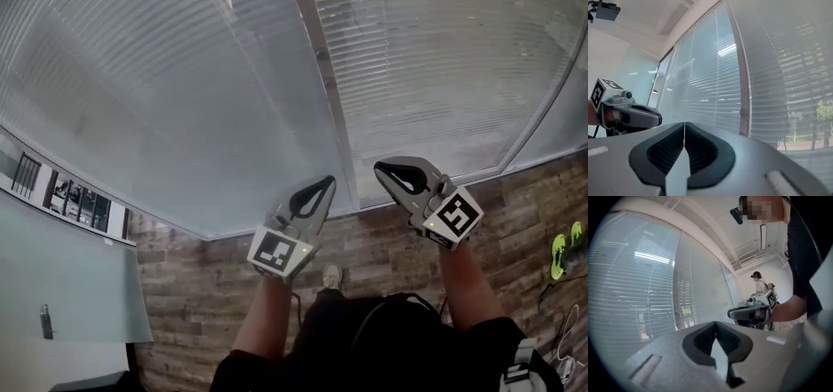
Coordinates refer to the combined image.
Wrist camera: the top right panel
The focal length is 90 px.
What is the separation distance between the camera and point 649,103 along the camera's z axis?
5.282 ft

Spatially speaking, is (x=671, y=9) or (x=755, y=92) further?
(x=671, y=9)

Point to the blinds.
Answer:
[790,68]

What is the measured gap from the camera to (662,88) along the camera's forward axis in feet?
3.436

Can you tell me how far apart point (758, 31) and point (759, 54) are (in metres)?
0.147

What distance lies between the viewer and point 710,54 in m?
0.603

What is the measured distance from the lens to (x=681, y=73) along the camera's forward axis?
83.9 centimetres

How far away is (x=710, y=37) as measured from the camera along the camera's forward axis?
2.120 feet

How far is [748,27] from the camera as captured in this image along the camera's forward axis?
1.362ft

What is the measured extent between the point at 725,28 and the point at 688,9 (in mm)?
1796

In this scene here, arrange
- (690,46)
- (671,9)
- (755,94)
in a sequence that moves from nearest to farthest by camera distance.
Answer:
(755,94) < (690,46) < (671,9)

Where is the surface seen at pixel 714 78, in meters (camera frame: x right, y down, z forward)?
(0.031, -0.119, 0.539)

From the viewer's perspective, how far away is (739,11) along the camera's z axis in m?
0.462

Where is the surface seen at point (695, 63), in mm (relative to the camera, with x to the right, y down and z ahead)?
(-129, -303, 720)

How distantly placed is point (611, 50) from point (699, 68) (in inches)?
76.73

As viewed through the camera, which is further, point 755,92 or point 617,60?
point 617,60

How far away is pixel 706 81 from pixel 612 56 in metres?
1.974

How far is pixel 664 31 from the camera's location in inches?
71.02
